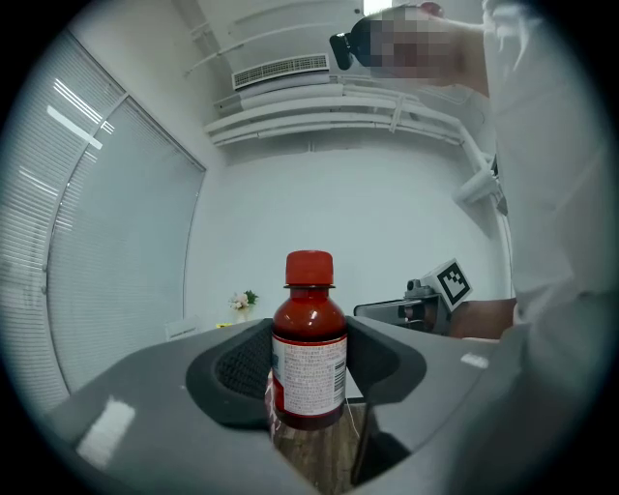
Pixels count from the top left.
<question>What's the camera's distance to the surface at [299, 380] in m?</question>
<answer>0.08 metres</answer>
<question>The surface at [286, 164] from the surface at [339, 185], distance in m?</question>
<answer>0.65 metres</answer>
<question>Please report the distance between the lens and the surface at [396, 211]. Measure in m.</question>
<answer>1.26 metres</answer>
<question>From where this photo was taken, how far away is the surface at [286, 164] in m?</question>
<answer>1.50 metres</answer>
